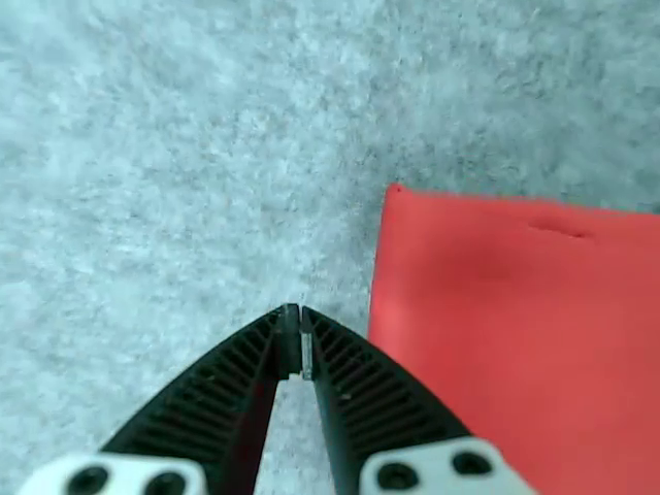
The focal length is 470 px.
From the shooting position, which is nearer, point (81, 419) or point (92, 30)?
point (92, 30)

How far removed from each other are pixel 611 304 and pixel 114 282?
0.542 ft

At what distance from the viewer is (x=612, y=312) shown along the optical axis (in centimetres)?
15.6

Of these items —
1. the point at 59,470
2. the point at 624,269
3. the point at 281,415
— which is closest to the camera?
the point at 59,470

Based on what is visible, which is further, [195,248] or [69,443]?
[69,443]

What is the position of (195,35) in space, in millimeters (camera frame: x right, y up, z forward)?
(-33, 57, 128)

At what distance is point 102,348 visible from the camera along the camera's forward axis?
0.169 metres

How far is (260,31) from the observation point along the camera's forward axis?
0.419ft

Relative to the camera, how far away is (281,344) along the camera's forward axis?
11.9cm

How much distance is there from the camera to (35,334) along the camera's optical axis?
0.168 m

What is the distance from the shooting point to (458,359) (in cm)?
15.8

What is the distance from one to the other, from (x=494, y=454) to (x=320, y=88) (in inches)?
3.95

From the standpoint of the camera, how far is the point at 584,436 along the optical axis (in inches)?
6.95

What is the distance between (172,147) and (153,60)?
0.024 m

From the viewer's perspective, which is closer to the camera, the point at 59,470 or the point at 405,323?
the point at 59,470

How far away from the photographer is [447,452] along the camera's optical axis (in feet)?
0.254

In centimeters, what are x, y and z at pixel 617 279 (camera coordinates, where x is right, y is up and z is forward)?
(9.7, -1.2, 15.3)

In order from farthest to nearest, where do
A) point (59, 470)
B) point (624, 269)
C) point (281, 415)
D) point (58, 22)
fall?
point (281, 415) > point (624, 269) > point (58, 22) > point (59, 470)

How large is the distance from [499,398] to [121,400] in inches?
5.45

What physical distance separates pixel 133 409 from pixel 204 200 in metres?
0.091

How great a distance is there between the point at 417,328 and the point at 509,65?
0.083 metres

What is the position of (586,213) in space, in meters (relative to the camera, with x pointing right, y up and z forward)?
(0.082, 0.009, 0.145)

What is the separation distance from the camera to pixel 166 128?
0.454 ft
